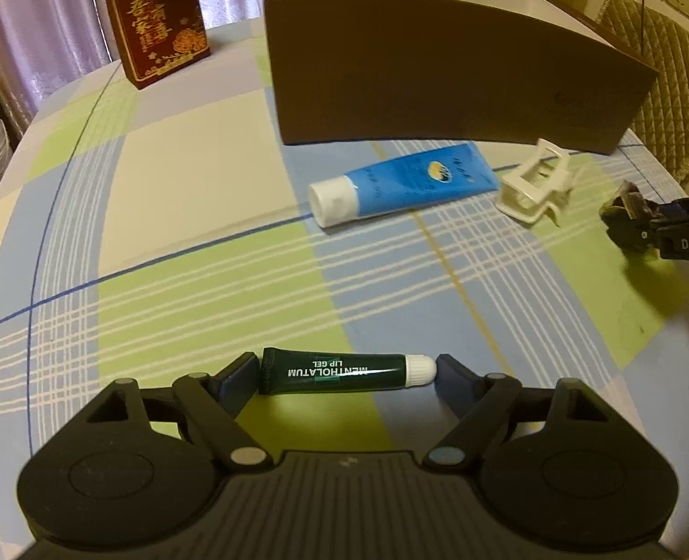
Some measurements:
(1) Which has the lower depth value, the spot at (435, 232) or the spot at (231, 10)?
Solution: The spot at (435, 232).
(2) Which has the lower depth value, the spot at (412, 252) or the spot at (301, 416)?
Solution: The spot at (301, 416).
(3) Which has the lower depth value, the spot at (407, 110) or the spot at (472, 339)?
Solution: The spot at (472, 339).
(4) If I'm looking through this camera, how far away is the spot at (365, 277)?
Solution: Approx. 190 mm.
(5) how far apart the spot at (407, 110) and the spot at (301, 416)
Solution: Approx. 213 mm.
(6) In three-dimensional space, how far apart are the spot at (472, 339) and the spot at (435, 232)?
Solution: Approx. 73 mm.
